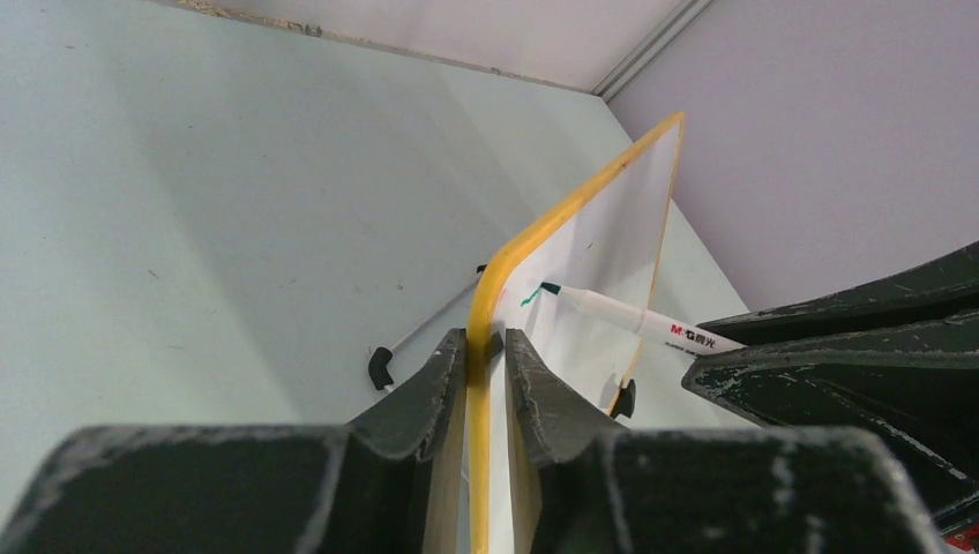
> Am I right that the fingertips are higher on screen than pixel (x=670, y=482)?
yes
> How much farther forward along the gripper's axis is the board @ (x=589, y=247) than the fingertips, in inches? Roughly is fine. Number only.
3
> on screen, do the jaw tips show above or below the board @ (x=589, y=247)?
below
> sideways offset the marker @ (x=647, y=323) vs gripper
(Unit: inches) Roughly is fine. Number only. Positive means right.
+2
